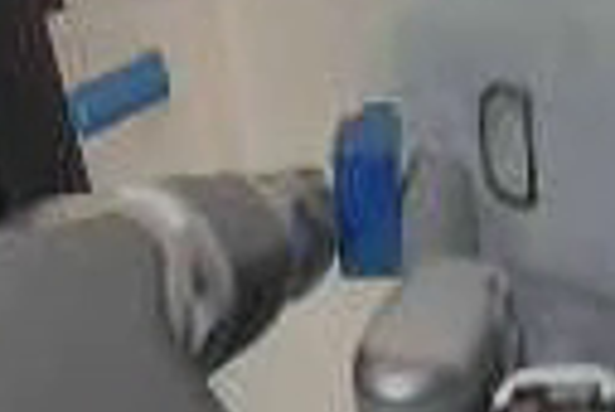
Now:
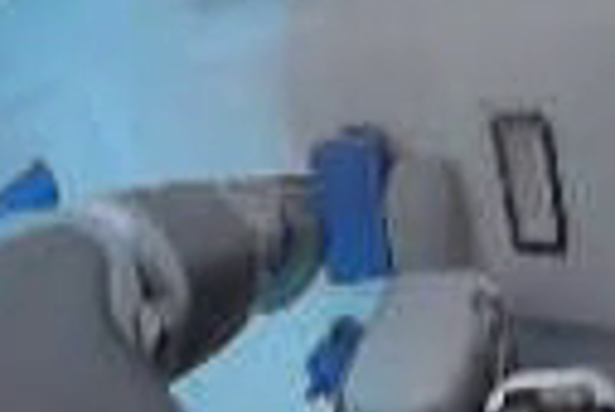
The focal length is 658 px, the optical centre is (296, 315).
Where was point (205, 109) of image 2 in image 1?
[347, 35]
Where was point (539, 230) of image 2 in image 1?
out of view
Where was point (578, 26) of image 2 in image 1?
out of view
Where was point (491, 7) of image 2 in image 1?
out of view
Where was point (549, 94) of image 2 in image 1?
out of view
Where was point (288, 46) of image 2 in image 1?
out of view
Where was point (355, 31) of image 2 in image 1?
out of view
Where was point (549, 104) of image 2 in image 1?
out of view
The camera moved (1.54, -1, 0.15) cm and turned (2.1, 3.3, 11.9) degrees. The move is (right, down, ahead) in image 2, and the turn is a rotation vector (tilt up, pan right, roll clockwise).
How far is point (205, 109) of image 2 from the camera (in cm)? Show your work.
Same point in image 1: (347, 35)
Lens distortion: too large to triangulate
Depth by eye ≈ 16.7 cm
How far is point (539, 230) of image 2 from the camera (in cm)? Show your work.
Same point in image 1: out of view, so can't triangulate
Depth by eye ≈ 11.8 cm
